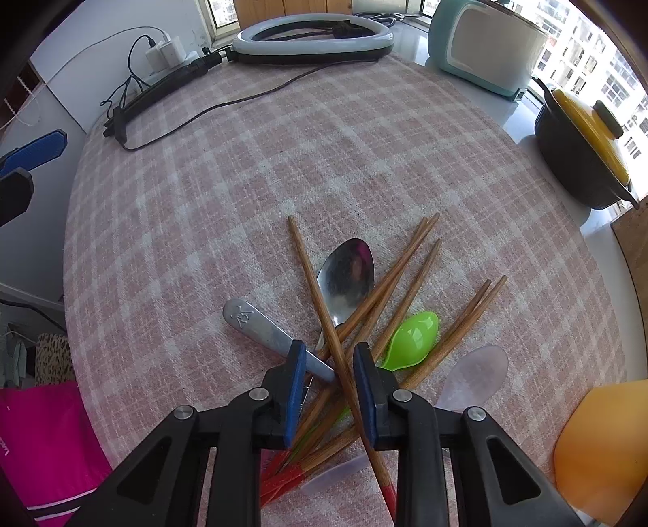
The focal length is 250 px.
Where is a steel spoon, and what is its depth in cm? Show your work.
Pixel: (346, 274)
Opposite edges: (325, 303), (369, 249)
Size in pixels = sqrt((369 - 325)^2 + (303 - 249)^2) = 70 px
Real size ≈ 4.1 cm
Distance from the camera = focal length * real size / size in pixels = 250 * 4.1 / 70 = 14.6 cm
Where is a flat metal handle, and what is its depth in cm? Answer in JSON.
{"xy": [263, 324], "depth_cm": 13.4}
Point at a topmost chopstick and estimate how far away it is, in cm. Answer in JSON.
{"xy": [312, 284], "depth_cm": 15.0}
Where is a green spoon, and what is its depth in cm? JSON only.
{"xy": [413, 337], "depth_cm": 13.7}
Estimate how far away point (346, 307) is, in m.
0.145
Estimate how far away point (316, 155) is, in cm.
18.3
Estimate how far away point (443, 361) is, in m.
0.139
